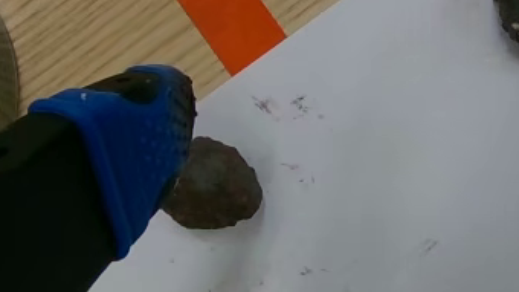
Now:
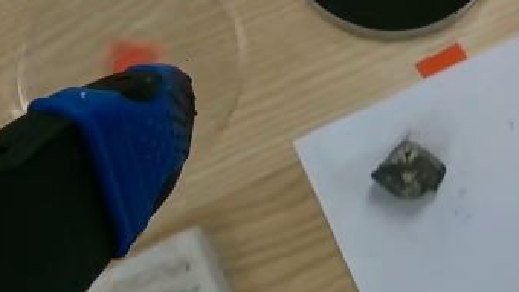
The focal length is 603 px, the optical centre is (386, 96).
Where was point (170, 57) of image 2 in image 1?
out of view
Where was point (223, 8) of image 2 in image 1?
out of view
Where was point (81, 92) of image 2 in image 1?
on the gripper
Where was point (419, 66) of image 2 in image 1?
out of view
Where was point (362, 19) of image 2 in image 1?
out of view
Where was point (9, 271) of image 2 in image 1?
on the gripper
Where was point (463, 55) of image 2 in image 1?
out of view
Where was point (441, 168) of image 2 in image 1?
out of view
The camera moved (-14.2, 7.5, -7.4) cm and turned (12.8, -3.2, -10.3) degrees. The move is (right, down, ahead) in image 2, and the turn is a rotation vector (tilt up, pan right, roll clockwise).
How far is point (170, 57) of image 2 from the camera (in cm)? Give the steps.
Same point in image 1: out of view, so can't triangulate
Depth by eye: about 24.1 cm
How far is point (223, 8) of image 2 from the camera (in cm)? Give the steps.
Same point in image 1: out of view, so can't triangulate
Depth by eye: about 24.5 cm
